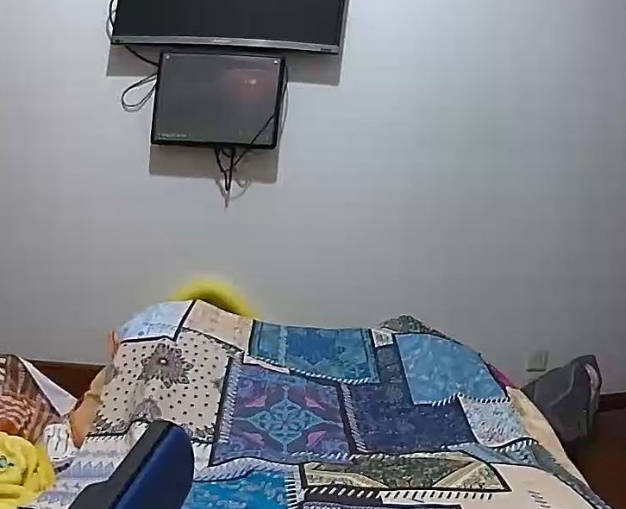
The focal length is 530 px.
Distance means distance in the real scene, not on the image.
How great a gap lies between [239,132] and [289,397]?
3.165 feet

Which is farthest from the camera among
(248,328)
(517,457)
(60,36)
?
(60,36)

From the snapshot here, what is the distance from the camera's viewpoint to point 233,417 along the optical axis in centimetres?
79.4

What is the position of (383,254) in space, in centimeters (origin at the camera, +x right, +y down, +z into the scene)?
(23.6, 0.1, 177.8)

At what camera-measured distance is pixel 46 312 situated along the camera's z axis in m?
1.69

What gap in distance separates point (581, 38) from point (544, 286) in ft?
3.22

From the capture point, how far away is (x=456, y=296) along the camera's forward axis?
183.2 centimetres

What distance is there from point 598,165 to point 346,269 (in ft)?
3.45

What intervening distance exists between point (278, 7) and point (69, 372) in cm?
119.5

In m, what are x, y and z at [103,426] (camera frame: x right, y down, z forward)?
(-0.333, 0.256, 0.745)

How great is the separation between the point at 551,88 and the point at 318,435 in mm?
1560

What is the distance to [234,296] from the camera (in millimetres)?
1747

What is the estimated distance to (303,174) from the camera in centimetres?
170.9

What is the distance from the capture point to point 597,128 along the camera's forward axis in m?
1.77

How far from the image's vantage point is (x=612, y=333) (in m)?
1.93

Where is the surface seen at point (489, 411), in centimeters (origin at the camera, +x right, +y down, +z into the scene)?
(30.4, 27.6, 86.5)

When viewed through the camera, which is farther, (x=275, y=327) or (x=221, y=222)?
(x=221, y=222)

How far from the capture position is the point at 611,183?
5.951ft

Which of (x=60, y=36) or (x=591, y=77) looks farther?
(x=591, y=77)

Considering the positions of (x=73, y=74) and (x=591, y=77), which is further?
(x=591, y=77)

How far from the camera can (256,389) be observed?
2.854 ft

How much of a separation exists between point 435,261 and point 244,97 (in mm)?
849

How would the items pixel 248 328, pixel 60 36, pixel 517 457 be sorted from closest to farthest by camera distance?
pixel 517 457
pixel 248 328
pixel 60 36
